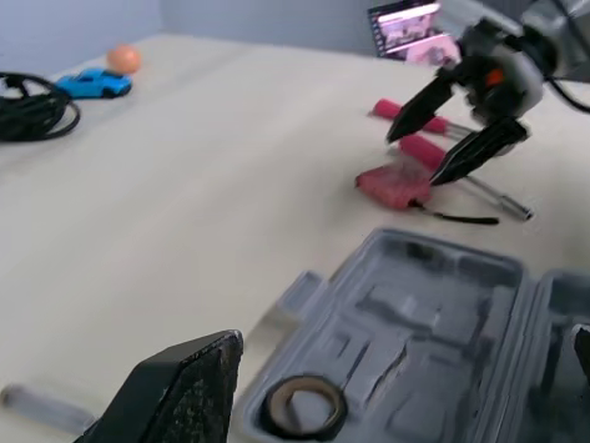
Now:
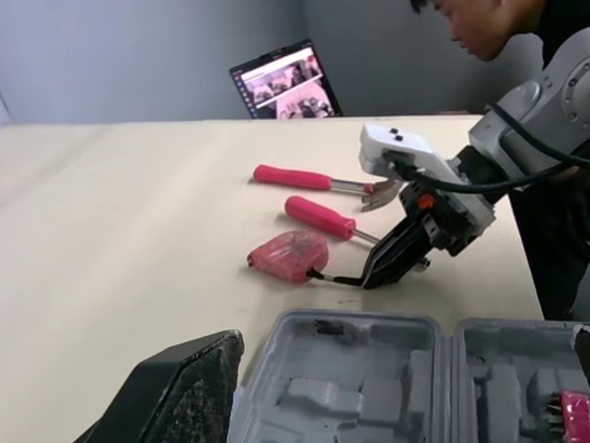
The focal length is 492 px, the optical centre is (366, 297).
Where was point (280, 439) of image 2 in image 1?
[353, 334]
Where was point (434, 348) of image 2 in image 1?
[519, 288]
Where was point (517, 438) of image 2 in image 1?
[582, 385]
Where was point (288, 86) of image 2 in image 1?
[422, 36]
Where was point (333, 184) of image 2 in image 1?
[449, 127]
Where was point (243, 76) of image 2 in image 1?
[380, 19]
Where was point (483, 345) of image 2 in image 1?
[569, 297]
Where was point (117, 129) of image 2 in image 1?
[256, 48]
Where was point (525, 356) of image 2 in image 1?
out of view
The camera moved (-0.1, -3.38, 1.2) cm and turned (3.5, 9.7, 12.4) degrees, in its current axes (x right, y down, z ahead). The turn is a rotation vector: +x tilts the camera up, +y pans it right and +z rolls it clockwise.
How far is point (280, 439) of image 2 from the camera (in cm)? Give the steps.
Match in image 1: (353, 334)
Lens distortion: small
Corrected for the turn = (353, 334) rotated by (-3.5, -9.7, -12.4) degrees = (281, 376)
Parallax in y = 376 - 439 = -63 px
Pixels from centre = 376 - 297 = 79 px
Depth = (focal length · move down - pixels from centre · move ahead) / parallax = (492 · (-3.38) - 79 · 1.2) / (-63) = (-1662.96 - 94.8) / (-63) = -1757.76 / (-63) = 27.9 cm
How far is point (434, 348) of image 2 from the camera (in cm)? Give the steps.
Match in image 1: (519, 288)
Lens distortion: small
Corrected for the turn = (519, 288) rotated by (-3.5, -9.7, -12.4) degrees = (430, 295)
Parallax in y = 295 - 348 = -53 px
Pixels from centre = 295 - 297 = -2 px
Depth = (focal length · move down - pixels from centre · move ahead) / parallax = (492 · (-3.38) - (-2) · 1.2) / (-53) = (-1662.96 - (-2.4)) / (-53) = -1660.56 / (-53) = 31.3 cm
